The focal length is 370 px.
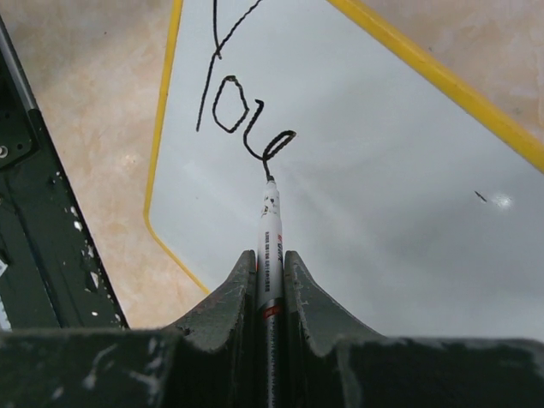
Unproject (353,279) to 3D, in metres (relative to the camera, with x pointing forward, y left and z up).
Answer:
(0.226, -0.050, -0.046)

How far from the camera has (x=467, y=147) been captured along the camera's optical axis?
0.142 meters

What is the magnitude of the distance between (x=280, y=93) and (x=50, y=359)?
0.167 meters

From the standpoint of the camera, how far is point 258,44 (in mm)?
177

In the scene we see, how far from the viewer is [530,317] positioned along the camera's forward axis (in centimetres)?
16.3

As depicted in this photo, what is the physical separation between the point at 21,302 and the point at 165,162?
0.264 meters

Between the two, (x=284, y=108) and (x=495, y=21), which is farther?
(x=495, y=21)

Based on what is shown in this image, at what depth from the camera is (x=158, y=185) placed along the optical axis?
12.00 inches

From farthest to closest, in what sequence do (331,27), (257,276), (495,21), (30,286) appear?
(30,286) > (495,21) > (331,27) > (257,276)

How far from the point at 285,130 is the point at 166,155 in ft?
0.385

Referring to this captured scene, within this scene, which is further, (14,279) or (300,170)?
(14,279)

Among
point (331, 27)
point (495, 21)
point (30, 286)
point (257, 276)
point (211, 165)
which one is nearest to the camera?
point (257, 276)

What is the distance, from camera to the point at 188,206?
29.5 centimetres

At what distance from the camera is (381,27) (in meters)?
0.136

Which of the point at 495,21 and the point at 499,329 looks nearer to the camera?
the point at 499,329

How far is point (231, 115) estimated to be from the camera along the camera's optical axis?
0.694 ft

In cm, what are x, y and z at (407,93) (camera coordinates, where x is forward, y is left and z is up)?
(14.4, -5.3, 4.4)

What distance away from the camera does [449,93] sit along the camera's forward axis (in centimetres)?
13.3

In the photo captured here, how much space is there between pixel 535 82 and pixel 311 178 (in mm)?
281

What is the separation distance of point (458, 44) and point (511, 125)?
10.92 inches

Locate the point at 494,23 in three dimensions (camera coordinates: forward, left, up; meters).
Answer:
(0.347, -0.215, 0.174)

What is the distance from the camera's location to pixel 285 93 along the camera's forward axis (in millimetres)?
181

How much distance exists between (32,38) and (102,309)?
322 mm
